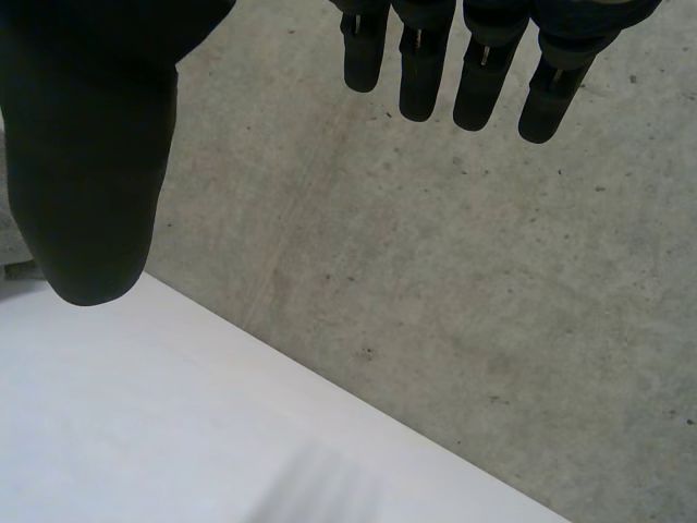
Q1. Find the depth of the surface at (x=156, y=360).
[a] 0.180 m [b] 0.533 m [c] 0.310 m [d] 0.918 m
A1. [b] 0.533 m

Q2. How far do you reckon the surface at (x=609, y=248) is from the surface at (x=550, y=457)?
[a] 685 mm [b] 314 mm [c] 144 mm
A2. [b] 314 mm

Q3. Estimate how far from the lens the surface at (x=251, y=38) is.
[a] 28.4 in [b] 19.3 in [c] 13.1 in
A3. [a] 28.4 in

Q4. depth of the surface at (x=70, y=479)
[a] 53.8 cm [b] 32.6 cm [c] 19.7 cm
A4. [b] 32.6 cm

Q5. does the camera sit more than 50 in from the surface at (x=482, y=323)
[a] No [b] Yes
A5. [a] No

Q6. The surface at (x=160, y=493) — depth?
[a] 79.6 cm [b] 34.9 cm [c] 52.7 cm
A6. [b] 34.9 cm

